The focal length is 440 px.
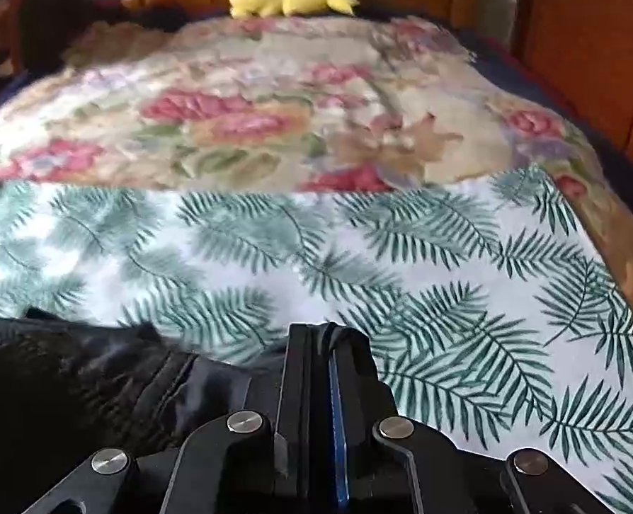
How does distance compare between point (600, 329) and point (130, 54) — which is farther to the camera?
point (130, 54)

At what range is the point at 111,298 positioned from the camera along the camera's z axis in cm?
41.6

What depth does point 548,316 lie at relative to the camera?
36.2cm

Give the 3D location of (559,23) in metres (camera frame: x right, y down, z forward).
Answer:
(0.690, -0.641, 0.956)

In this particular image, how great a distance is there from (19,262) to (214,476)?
0.516 metres

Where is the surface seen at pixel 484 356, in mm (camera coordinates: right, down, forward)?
(144, 87, 350)

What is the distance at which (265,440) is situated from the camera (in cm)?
7.9

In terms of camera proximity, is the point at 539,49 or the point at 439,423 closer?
the point at 439,423

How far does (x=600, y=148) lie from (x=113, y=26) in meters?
1.528

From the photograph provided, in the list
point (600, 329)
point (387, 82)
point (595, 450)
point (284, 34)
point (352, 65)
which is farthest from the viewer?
point (284, 34)

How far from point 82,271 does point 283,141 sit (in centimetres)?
39.3

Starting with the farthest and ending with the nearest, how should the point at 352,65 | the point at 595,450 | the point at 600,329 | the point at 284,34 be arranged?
the point at 284,34 → the point at 352,65 → the point at 600,329 → the point at 595,450

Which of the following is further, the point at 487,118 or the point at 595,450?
the point at 487,118

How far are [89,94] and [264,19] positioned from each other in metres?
0.669

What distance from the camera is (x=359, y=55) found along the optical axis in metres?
1.134

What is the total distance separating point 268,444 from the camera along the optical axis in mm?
79

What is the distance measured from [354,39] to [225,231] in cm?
96.1

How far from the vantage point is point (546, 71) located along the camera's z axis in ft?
3.514

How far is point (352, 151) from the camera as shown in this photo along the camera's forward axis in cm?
66.3

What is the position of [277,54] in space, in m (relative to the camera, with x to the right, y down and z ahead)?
(-0.111, -0.576, 1.150)

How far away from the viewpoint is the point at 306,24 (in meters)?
1.260

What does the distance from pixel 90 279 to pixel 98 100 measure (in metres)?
0.663

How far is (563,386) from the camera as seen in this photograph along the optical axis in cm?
30.7
